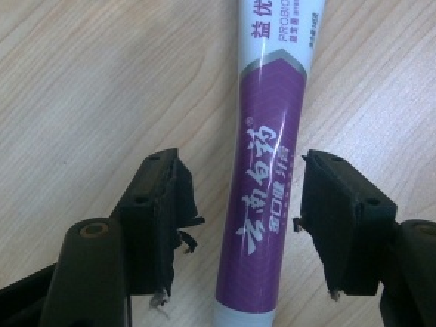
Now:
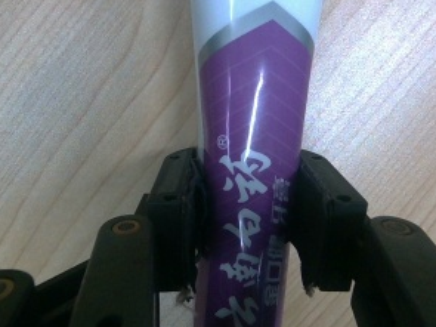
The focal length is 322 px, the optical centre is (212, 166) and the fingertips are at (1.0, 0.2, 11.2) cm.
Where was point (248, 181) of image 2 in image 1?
[262, 144]
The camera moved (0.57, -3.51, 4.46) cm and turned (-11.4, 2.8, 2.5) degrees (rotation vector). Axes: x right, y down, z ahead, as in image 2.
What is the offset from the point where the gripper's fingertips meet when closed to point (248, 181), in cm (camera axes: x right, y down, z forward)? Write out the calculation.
Match in image 1: (262, 144)
Lens distortion: small
With the camera's turn undone = (262, 144) rotated by (11.4, -2.8, -2.5) degrees = (245, 76)
Disparity in y = 76 - 181 = -105 px
Pixels from centre = 76 - 166 = -90 px
Depth = (focal length · move down - pixels from centre · move ahead) / disparity = (322 · (-3.51) - (-90) · 4.46) / (-105) = (-1130.22 - (-401.4)) / (-105) = -728.82 / (-105) = 6.9 cm
Right of the camera = (x - centre x) · depth / focal length = (248 - 212) · 6.9 / 322 = 0.8 cm
Down from the camera = (y - centre y) · depth / focal length = (181 - 166) · 6.9 / 322 = 0.3 cm
From the fingertips = (right, down, depth) - fingertips = (0.8, 0.3, 6.9) - (1.0, 0.2, 11.2) = (-0.2, 0.1, -4.3) cm
Between the fingers? maybe
